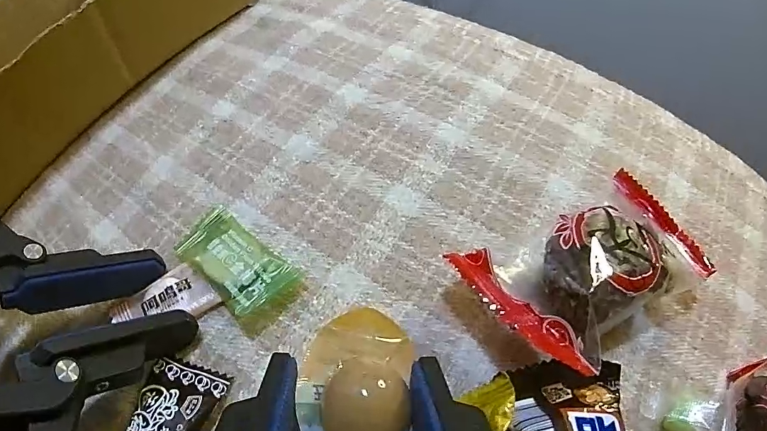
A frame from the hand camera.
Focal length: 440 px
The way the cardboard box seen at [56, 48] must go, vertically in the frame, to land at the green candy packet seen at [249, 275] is down.
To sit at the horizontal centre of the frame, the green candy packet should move right.
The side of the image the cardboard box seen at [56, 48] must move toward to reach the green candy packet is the right.
